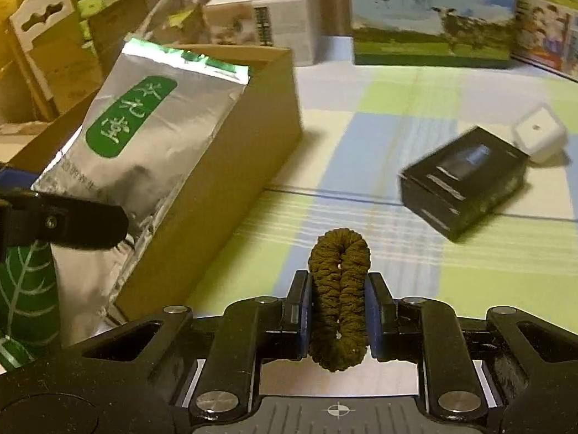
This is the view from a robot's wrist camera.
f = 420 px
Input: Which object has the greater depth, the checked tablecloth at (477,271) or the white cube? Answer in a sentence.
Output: The white cube lies farther out.
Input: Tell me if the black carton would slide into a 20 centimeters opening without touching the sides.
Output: Yes
